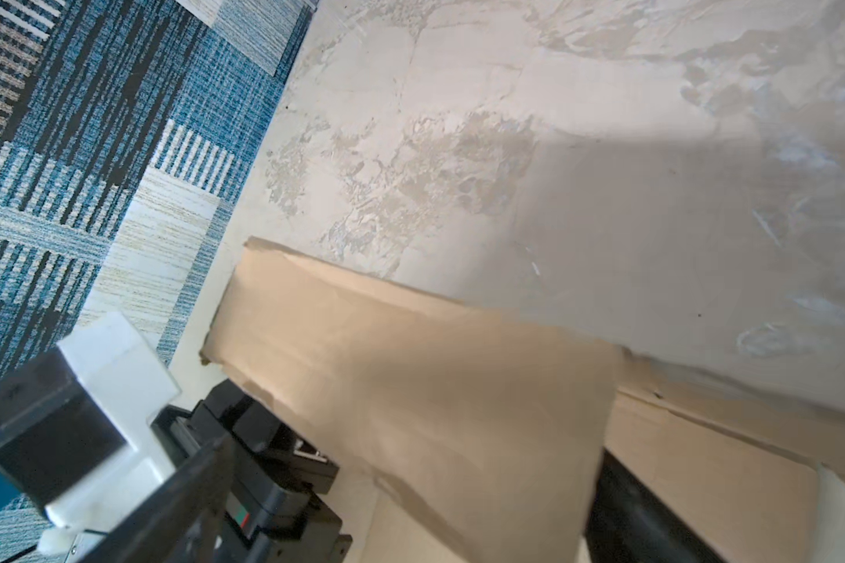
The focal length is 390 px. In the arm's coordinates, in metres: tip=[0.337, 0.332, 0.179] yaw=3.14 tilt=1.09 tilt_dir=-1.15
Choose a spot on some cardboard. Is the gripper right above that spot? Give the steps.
Cardboard: at (452, 400)
Spot straight below the gripper: (403, 465)
Gap right in the picture ≈ 0.015 m
Gap up in the picture ≈ 0.013 m
Picture right, in the arm's axes = (cos(yaw), sin(yaw)) = (cos(3.14), sin(3.14)) = (-1.000, 0.002)
Picture up, in the arm's axes = (-sin(yaw), cos(yaw)) = (-0.002, -1.000)
Move = gap right × picture right + gap up × picture up = 0.015 × (-1.000, 0.002) + 0.013 × (-0.002, -1.000) = (-0.015, -0.013) m
Target = tip + move = (0.337, 0.332) + (-0.015, -0.013) = (0.322, 0.319) m
Distance to move = √((-0.015)² + (-0.013)²) = 0.01985 m
Lined up (within 0.02 m)? 0.01985 < 0.02, so yes
